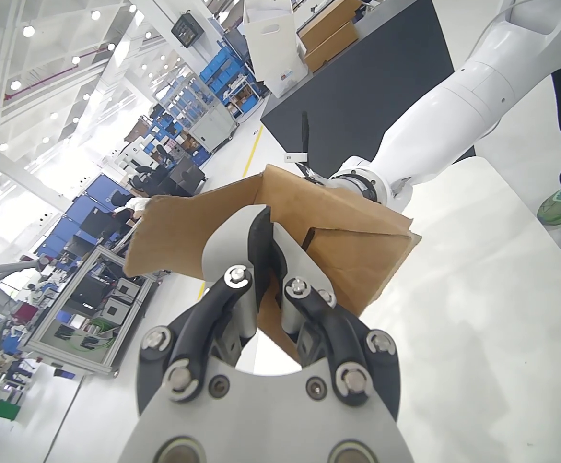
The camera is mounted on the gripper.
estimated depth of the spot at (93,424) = 200.9 cm
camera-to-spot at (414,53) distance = 80.5 cm
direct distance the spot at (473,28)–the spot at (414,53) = 218.8 cm
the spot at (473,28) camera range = 197.9 cm
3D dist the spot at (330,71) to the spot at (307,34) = 16.8 cm
